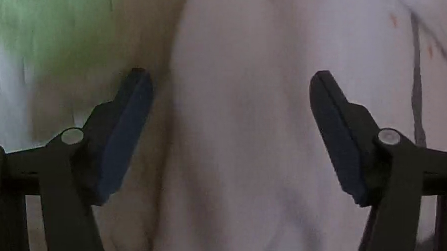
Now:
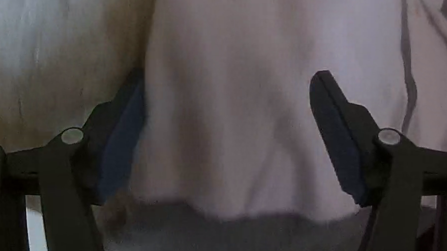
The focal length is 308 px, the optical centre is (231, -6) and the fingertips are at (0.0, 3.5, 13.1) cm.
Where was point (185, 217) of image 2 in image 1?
out of view
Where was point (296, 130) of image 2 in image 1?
[303, 207]
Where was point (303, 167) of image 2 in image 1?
[310, 234]
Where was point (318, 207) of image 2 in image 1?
out of view
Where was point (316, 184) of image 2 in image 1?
[322, 247]
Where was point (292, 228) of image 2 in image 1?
out of view
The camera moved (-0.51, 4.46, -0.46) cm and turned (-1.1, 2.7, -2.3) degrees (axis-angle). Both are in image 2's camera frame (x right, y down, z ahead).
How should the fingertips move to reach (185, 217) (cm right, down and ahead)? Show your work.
In image 1: out of view, so can't triangulate
Depth by eye ≈ 10.5 cm
Right of the camera ≈ -2.0 cm
Down from the camera ≈ 9.5 cm
Offset = (right, down, depth) − fingertips = (-2.0, 9.5, 10.5) − (0.0, 3.5, 13.1) = (-2.0, 6.0, -2.6) cm
Between the fingers? no
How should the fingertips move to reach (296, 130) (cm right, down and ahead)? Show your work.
In image 1: (303, 207)
Lens distortion: too large to triangulate
Depth by eye ≈ 14.2 cm
Right of the camera ≈ 3.3 cm
Down from the camera ≈ 6.9 cm
Offset = (right, down, depth) − fingertips = (3.3, 6.9, 14.2) − (0.0, 3.5, 13.1) = (3.3, 3.4, 1.1) cm
Between the fingers? no
